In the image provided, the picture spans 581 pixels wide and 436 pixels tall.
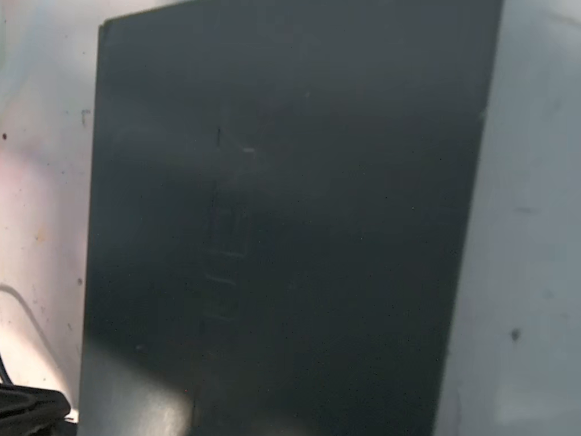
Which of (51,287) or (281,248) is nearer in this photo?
(281,248)

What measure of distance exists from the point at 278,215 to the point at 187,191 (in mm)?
27

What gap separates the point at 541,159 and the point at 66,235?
0.165 meters

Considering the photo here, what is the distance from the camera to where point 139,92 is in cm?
10.8

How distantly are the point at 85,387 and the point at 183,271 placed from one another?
0.049 meters

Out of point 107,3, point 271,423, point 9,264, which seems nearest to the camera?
point 271,423

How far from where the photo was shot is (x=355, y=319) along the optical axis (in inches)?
3.07

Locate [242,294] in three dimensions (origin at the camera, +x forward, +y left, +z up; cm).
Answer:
(8.9, 1.2, -1.7)

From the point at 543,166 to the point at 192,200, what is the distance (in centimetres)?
7.9

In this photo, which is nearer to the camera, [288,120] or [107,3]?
[288,120]

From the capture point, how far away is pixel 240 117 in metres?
0.096

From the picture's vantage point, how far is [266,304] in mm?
87

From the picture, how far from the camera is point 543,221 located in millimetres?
89

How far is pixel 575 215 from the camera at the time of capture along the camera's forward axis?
8.7 cm

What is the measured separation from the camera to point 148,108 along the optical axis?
0.350 feet

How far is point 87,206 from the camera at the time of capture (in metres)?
0.152

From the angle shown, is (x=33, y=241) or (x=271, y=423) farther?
(x=33, y=241)

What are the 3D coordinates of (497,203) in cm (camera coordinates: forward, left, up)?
(9.3, -4.5, 0.2)

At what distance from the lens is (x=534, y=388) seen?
0.086 meters

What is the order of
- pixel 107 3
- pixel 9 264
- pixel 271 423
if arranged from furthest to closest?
pixel 9 264 > pixel 107 3 > pixel 271 423

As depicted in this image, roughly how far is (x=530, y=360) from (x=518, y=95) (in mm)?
54

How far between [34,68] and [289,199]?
0.506 ft

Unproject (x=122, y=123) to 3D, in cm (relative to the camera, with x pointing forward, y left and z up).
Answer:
(11.0, 4.8, 2.5)
